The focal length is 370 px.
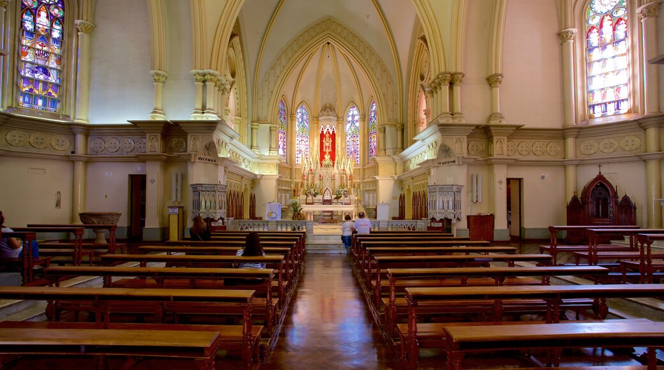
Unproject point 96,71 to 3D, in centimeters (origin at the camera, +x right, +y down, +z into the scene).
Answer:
(-972, -467, 1535)

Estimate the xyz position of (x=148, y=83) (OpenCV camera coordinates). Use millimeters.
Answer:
(-7541, -4157, 15312)

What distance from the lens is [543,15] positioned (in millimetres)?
15828

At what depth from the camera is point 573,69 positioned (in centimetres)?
1545

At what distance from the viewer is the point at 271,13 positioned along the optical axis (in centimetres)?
2117

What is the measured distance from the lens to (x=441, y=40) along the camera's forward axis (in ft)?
50.0

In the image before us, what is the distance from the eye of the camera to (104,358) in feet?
10.6

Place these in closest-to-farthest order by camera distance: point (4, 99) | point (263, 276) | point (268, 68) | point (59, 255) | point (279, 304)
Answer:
point (263, 276) → point (279, 304) → point (59, 255) → point (4, 99) → point (268, 68)

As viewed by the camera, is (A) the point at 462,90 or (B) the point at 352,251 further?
(A) the point at 462,90

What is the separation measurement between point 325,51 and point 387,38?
5.73 metres

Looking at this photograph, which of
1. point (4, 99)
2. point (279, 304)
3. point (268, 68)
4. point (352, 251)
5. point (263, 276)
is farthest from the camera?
point (268, 68)

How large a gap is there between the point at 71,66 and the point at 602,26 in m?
21.5

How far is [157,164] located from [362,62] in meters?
14.6

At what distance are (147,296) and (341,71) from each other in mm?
26524

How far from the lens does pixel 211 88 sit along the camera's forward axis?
15.0 meters

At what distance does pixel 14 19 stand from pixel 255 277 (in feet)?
51.9

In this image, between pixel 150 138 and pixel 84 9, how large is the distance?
6.09m

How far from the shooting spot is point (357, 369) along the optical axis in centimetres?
380

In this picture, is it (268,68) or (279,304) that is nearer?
(279,304)

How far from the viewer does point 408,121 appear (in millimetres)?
22422

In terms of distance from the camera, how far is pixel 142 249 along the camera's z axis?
21.3 ft

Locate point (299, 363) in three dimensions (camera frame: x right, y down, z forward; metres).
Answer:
(-0.35, 1.89, 3.93)
